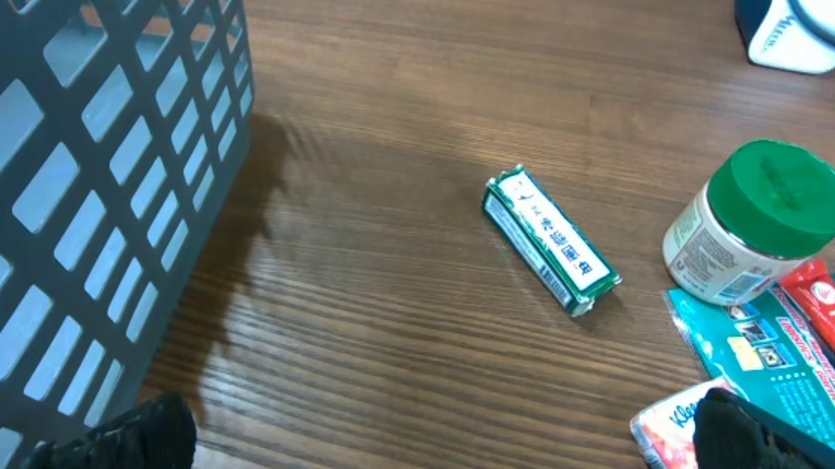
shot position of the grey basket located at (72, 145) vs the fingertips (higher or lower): Higher.
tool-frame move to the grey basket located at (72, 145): 11.4 cm to the left, 3.5 cm up, 7.5 cm forward.
